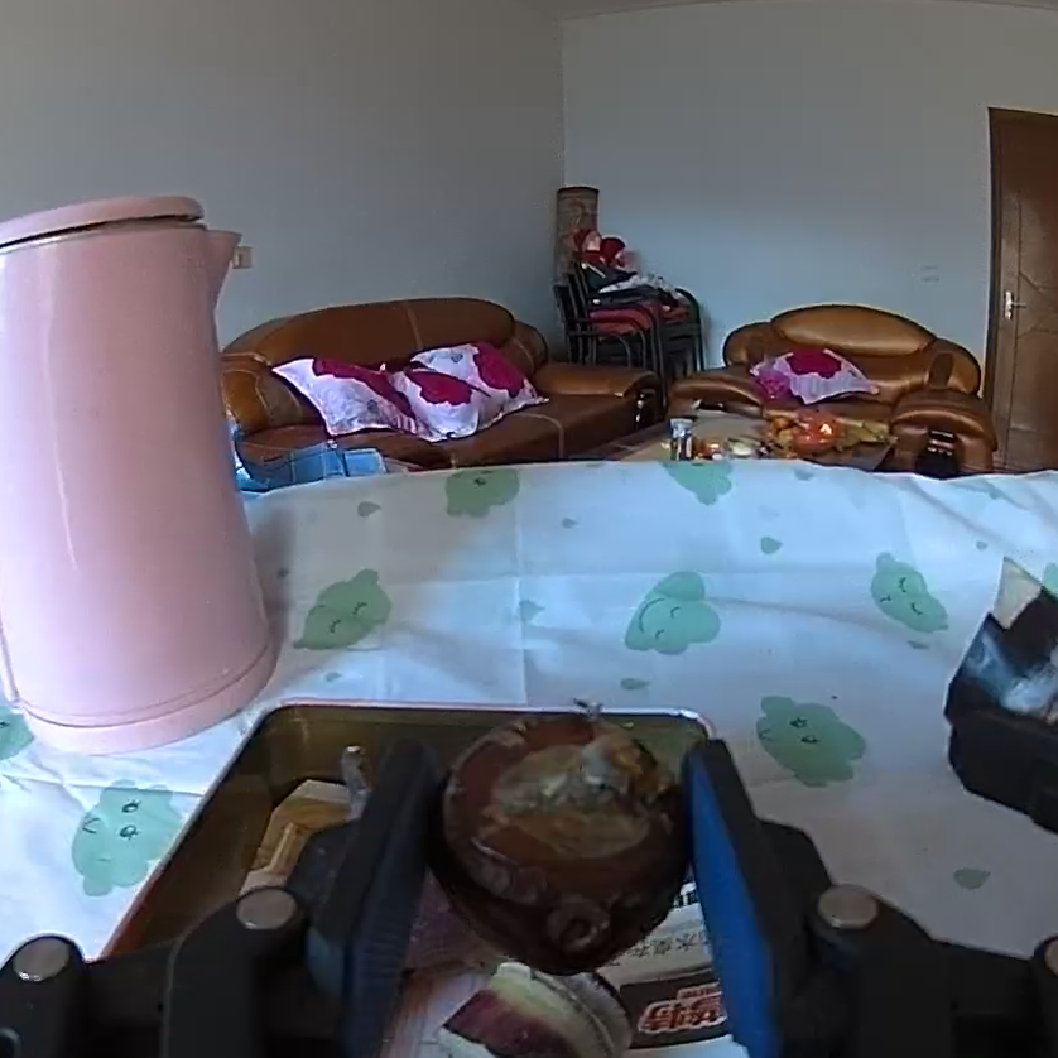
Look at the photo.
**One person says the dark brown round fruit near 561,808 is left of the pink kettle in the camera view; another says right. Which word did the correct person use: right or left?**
Right.

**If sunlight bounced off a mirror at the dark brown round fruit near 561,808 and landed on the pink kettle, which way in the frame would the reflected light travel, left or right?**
Left.

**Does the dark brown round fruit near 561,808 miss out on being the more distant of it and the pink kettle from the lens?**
Yes.

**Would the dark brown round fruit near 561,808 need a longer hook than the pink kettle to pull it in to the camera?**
No.

